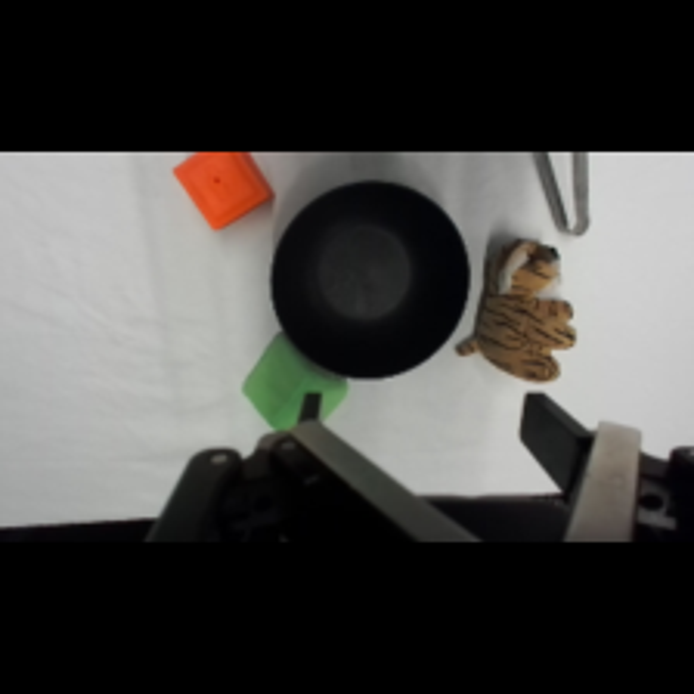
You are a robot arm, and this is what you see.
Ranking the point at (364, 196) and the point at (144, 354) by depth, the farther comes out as the point at (144, 354).
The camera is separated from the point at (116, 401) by 16.9 inches.
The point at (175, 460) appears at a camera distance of 18.2 inches.
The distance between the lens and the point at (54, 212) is 13.9 inches.
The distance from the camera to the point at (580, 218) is 14.8 inches.
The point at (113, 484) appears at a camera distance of 18.5 inches.
